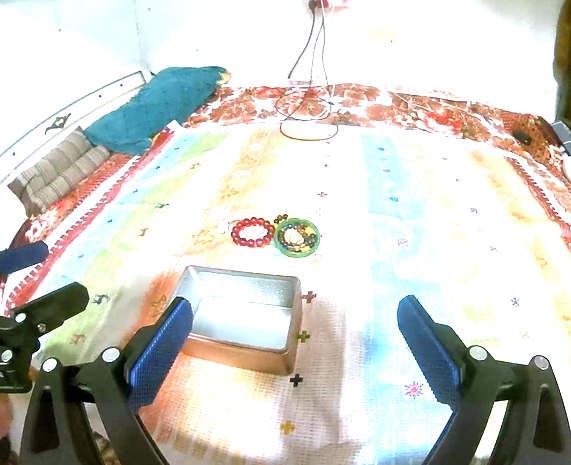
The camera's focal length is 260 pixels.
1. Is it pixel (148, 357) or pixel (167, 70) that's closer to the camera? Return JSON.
{"value": "pixel (148, 357)"}
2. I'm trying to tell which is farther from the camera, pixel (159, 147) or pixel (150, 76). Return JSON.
{"value": "pixel (150, 76)"}
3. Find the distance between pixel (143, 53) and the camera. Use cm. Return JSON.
{"value_cm": 95.5}
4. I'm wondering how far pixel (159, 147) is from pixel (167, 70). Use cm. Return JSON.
{"value_cm": 56.6}
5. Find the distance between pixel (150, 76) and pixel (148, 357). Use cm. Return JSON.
{"value_cm": 144.9}
